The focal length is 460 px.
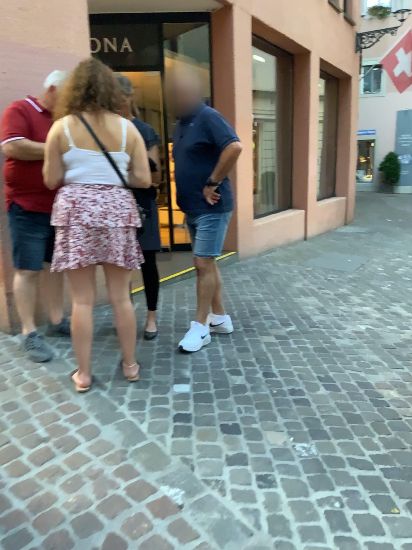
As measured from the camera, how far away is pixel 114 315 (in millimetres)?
2307

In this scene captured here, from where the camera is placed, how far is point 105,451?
1844mm

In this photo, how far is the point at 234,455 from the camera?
5.96ft

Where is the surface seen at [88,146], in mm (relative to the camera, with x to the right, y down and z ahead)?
(-547, -573, 2143)

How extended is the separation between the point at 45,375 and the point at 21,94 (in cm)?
181

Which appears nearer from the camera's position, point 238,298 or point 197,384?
point 197,384

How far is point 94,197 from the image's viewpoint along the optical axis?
2172 mm

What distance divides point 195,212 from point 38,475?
1.70m

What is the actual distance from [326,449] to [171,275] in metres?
3.15

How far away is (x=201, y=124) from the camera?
2.78 m

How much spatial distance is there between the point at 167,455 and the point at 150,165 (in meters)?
1.80

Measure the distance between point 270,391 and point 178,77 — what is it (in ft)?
6.37

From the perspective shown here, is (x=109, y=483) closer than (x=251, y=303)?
Yes

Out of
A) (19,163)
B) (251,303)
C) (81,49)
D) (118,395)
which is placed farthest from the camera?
(251,303)

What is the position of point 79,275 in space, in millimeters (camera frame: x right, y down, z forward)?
(-615, 30, 2244)

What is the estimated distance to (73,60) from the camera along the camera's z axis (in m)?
3.27

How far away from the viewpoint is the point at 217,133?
2754 mm

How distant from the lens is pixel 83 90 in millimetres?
2156

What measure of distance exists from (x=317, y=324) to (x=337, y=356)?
0.63 meters

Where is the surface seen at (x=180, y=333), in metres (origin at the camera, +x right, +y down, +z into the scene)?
(-0.17, 0.45, 3.21)

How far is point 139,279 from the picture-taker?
3.07 metres

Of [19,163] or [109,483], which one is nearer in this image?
[109,483]

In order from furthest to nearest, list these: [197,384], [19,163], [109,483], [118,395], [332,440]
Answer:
[19,163], [197,384], [118,395], [332,440], [109,483]
